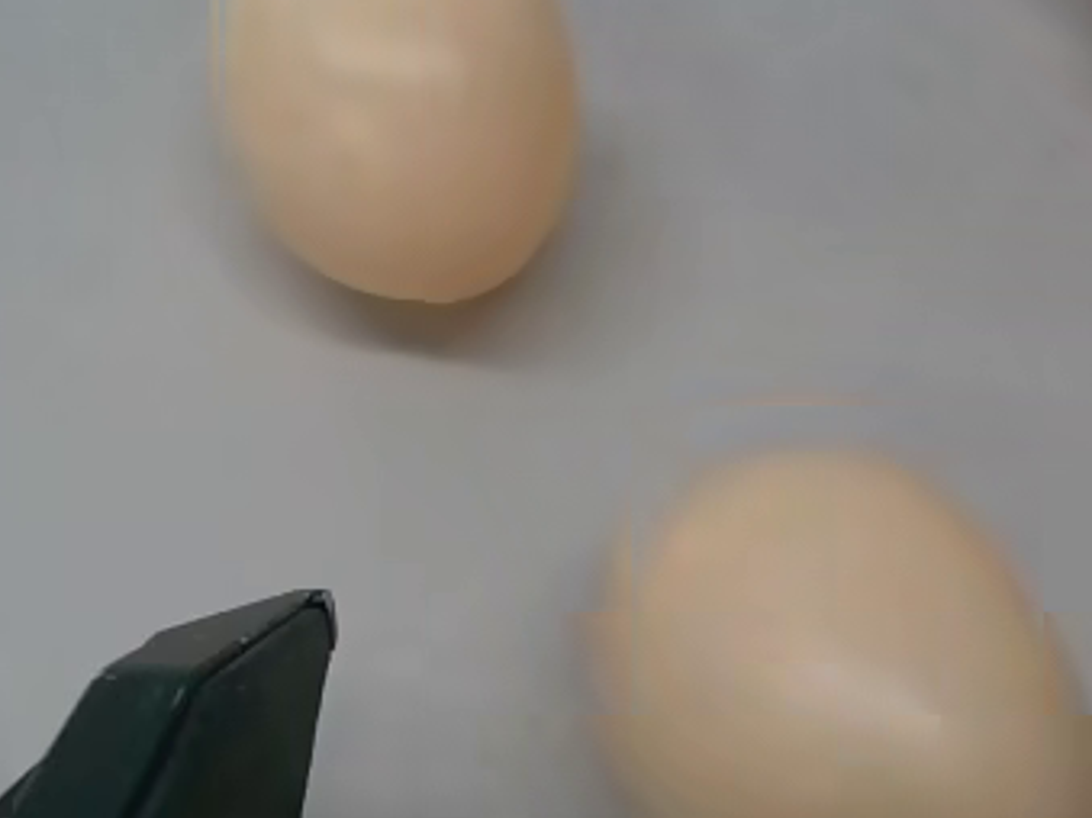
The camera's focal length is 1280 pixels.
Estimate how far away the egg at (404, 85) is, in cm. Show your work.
Actual span ≈ 3.6 cm
Opposite edges: (217, 85), (574, 85)
Span in the image = 574 − 217 = 357 px
Depth = focal length × actual span / span in the image = 1280 × 3.6 / 357 = 12.9 cm
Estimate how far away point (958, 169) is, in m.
0.17
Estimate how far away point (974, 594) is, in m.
0.10
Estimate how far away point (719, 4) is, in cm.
17.5
